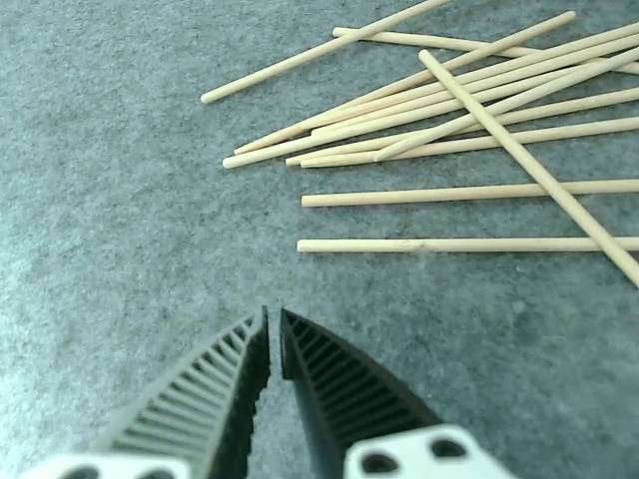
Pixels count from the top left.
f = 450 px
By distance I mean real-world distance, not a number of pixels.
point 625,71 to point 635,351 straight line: 5.7in
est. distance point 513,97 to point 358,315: 5.1in
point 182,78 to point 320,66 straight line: 3.3in
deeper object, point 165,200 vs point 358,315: point 165,200
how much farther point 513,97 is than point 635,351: 2.2in
